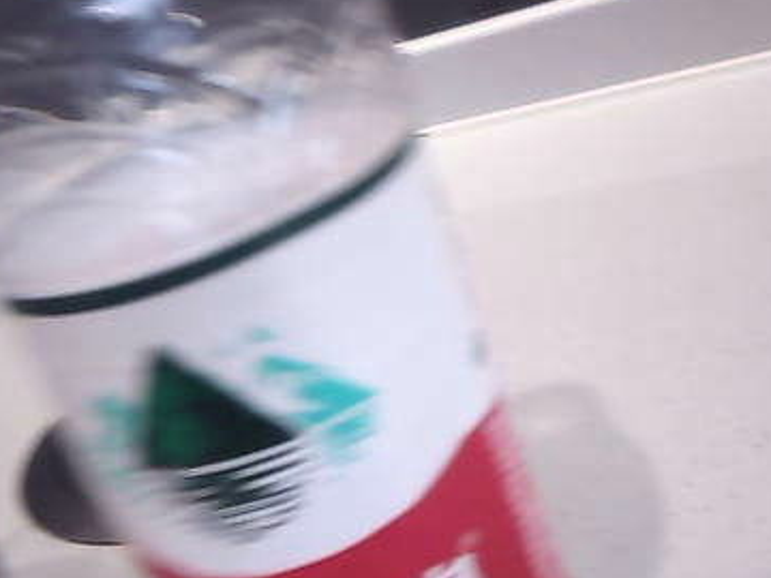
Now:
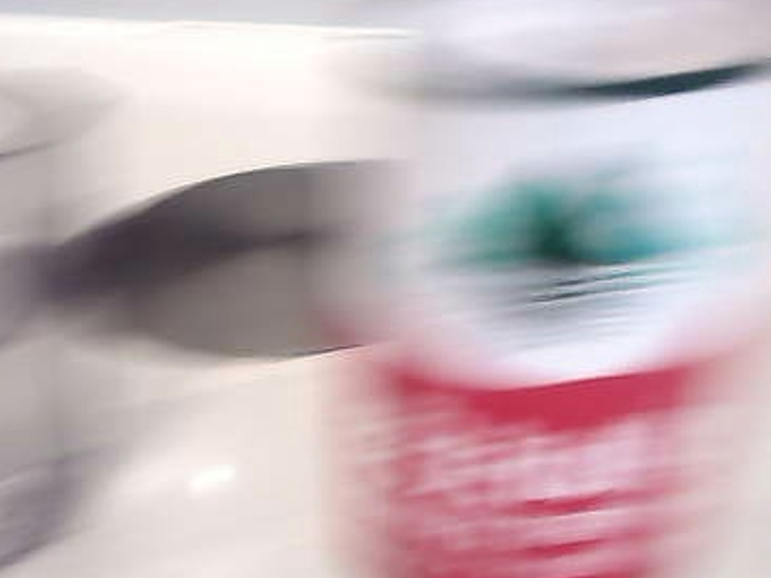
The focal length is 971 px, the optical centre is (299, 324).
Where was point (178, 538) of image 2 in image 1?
out of view
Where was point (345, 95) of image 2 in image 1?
hidden
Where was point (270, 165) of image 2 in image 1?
hidden
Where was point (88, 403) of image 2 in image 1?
out of view
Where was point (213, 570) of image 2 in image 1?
out of view
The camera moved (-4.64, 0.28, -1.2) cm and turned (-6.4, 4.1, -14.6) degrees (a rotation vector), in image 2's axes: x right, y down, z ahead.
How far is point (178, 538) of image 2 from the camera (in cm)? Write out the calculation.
Match in image 1: out of view, so can't triangulate
Depth by eye ≈ 24.7 cm
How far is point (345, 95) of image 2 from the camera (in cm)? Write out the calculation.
Match in image 1: hidden, so can't triangulate
Depth by eye ≈ 56.7 cm
